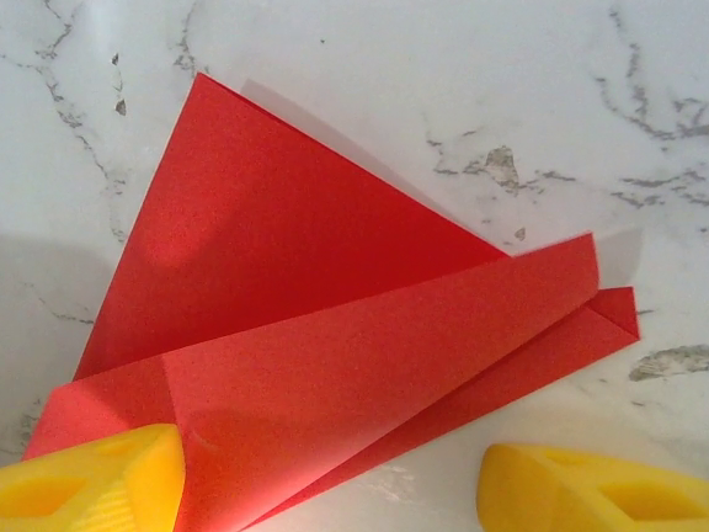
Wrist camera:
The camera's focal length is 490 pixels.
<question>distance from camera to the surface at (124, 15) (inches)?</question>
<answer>3.9</answer>
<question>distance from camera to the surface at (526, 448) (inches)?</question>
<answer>3.3</answer>
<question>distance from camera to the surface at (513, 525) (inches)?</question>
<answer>3.4</answer>
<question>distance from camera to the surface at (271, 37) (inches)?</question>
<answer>3.6</answer>
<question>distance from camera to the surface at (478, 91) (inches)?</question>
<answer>3.2</answer>
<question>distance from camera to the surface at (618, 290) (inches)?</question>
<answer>3.1</answer>
